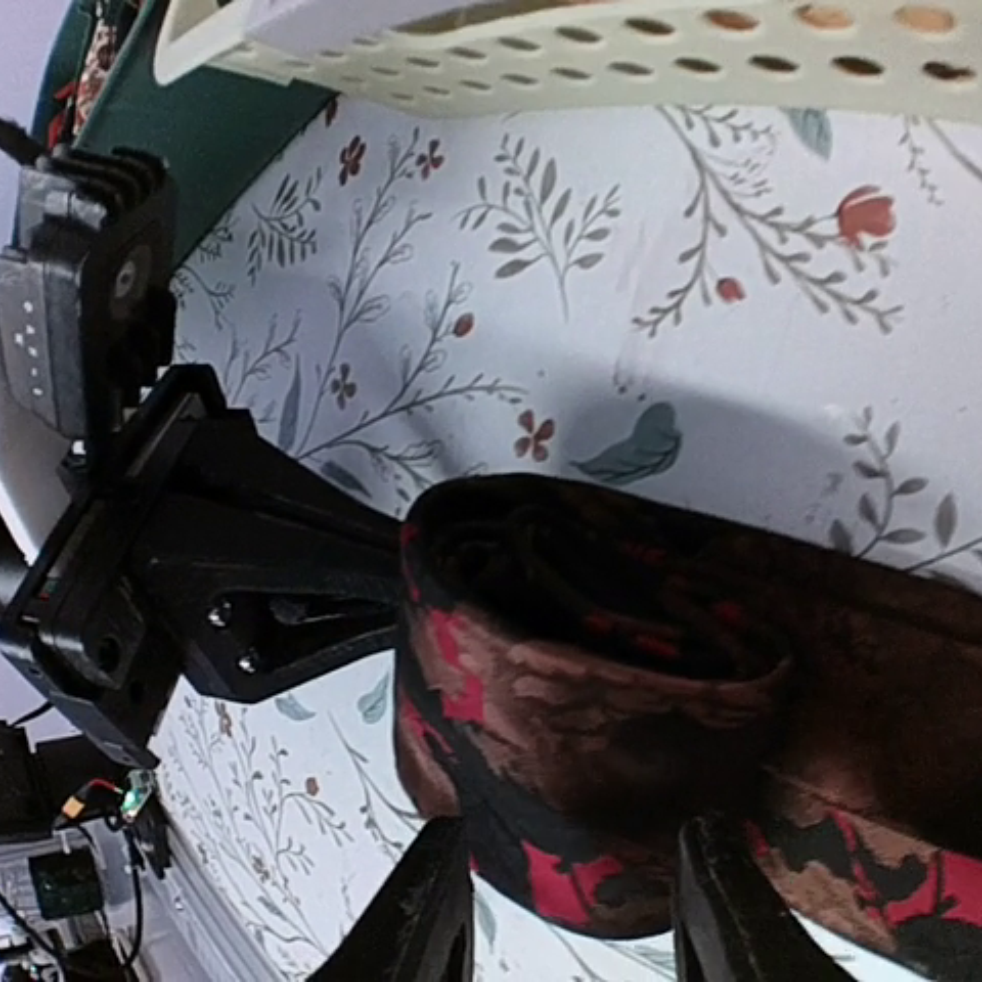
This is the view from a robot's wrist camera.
Prompt: How far ahead of the fingertips, along the approach axis, is the loose coil seen at (582, 676)? [centimetres] Leave out the unit.
Response: 1.7

Prompt: What left-right and up-down translation of the end effector aligns it with the loose coil seen at (582, 676), leaving depth alone? [centimetres]
Response: 0.1 to the right, 1.9 up

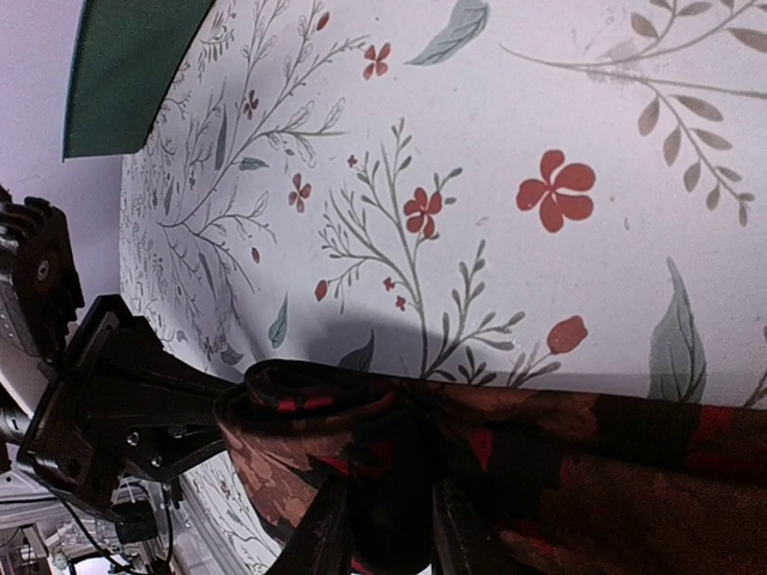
Prompt: What left-right and up-down translation of the end effector aligns it with the fabric seen at (386, 494), leaving depth alone? [centimetres]
Response: 0.1 to the left, 0.6 up

